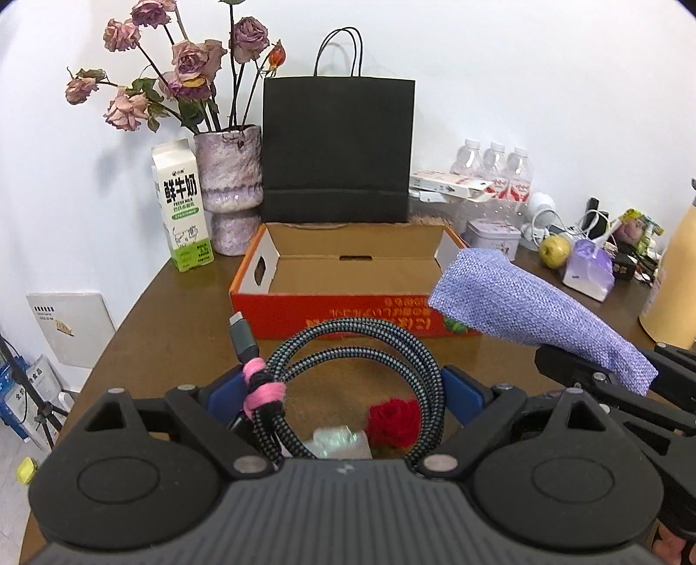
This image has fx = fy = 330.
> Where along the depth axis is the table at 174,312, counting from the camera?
about 44.5 centimetres
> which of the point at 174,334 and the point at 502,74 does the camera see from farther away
the point at 502,74
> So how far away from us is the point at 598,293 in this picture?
about 48.8 centimetres
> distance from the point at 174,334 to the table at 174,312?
about 5.6 centimetres
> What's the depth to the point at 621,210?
about 69.2 centimetres
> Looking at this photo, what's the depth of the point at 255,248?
about 47.5 centimetres
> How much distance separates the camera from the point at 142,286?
about 75.2 centimetres
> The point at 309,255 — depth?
about 58.9 centimetres
